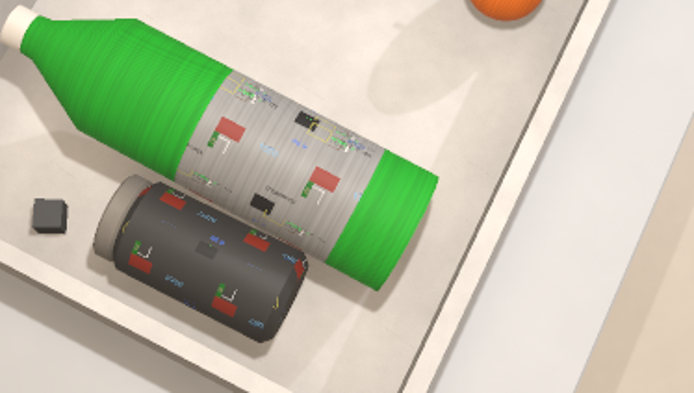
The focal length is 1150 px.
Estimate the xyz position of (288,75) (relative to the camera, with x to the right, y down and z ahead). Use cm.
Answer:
(-4.4, -9.1, 86.2)

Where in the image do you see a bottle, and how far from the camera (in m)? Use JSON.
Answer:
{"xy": [231, 139], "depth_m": 0.742}

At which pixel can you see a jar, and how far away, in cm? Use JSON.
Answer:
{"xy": [201, 256], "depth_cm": 75.4}

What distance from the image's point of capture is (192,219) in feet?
2.50

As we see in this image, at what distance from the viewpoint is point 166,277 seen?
0.76 meters

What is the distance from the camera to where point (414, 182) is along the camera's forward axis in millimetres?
758

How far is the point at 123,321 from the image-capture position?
73.6cm

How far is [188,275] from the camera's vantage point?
0.76 m

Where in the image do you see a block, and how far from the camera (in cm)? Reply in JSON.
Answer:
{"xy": [49, 215], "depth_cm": 80.4}

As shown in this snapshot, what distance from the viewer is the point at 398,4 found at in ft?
2.89

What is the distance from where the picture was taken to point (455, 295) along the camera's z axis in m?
0.75

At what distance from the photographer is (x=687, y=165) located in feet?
5.91
